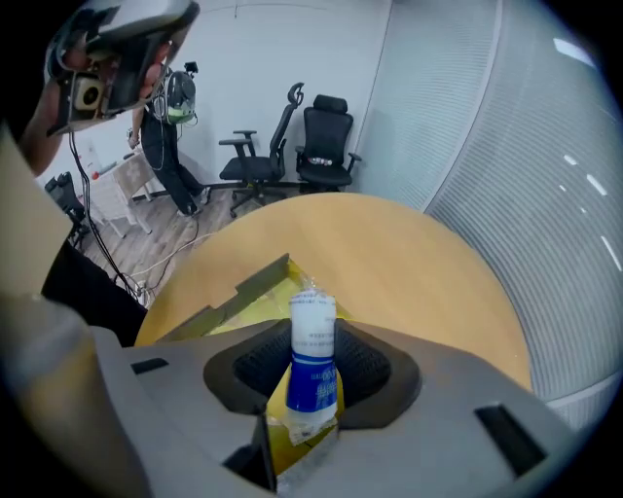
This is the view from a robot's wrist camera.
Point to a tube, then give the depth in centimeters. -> 314,349, 9 centimeters
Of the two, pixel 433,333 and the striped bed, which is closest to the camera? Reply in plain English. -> I don't see any striped bed in this image.
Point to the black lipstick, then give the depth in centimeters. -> I can't see the black lipstick here.
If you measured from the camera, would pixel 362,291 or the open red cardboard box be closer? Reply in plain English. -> I'd need a view that shows the open red cardboard box, and this one doesn't.
